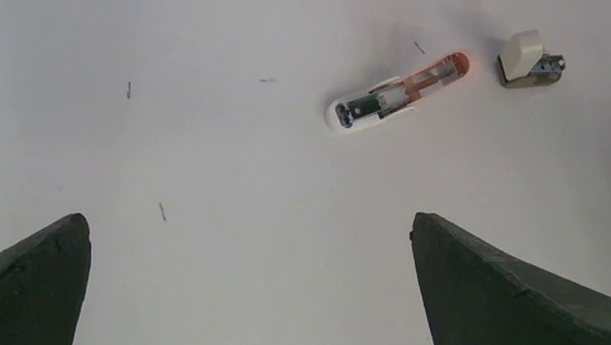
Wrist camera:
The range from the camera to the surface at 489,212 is 17.6 in.
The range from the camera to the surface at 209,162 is 14.9 in.
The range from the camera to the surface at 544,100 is 19.4 in.
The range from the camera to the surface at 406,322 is 15.8 in.
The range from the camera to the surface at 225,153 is 15.1 in.
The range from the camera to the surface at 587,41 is 20.7 in.
